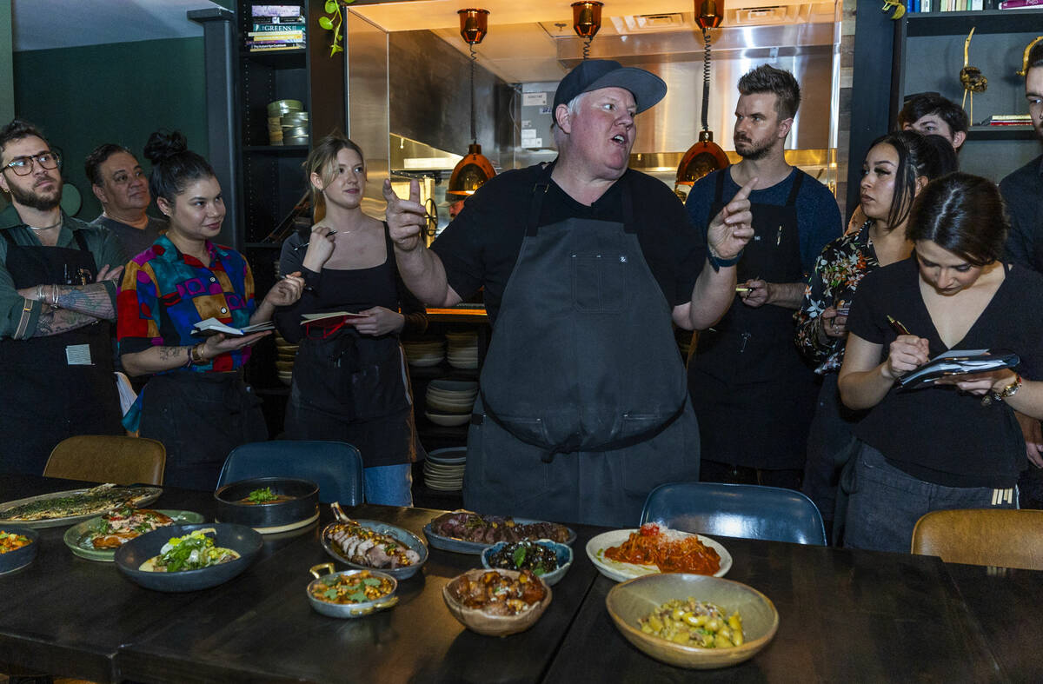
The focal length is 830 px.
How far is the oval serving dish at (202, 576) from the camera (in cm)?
163.1
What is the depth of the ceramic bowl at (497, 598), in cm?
133.0
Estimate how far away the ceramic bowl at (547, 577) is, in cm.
162.4
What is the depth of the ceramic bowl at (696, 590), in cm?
139.3
